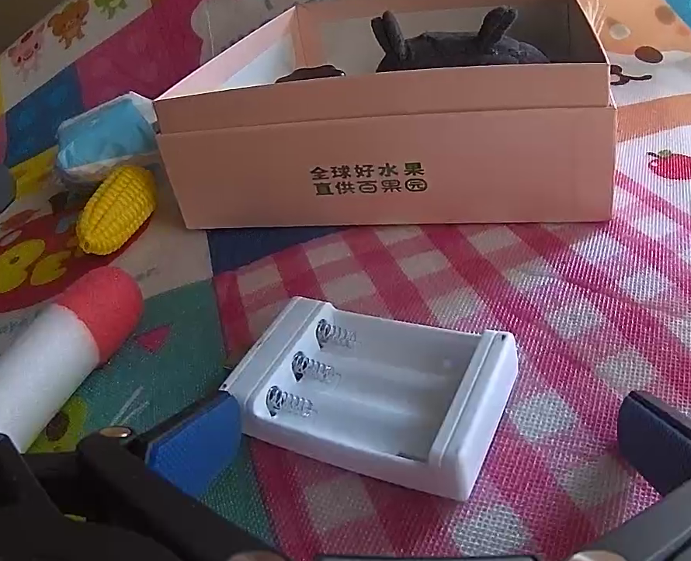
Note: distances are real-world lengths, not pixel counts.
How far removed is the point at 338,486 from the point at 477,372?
0.049 metres

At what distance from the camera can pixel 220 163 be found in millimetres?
249

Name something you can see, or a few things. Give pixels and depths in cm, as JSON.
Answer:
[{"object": "dark grey plush toy", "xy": [458, 45], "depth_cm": 22.7}]

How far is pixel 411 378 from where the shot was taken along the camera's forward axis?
16.2 centimetres

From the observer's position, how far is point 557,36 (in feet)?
1.122

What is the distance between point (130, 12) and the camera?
49.6 centimetres

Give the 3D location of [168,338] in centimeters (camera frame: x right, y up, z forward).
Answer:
(-7.0, -2.3, 21.9)

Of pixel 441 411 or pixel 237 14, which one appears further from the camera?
pixel 237 14

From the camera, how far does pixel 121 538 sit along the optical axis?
6.1cm

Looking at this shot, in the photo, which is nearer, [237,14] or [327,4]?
[327,4]

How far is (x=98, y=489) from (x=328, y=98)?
0.174 m

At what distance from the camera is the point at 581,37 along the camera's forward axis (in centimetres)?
26.1

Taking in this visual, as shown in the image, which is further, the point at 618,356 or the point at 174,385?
the point at 174,385

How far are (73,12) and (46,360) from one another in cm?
49.2

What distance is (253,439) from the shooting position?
0.169 meters

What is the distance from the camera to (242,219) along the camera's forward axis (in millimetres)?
266

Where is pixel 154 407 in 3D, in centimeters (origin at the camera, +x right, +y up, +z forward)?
(-6.6, -4.3, 18.8)

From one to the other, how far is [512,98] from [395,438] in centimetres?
13.0
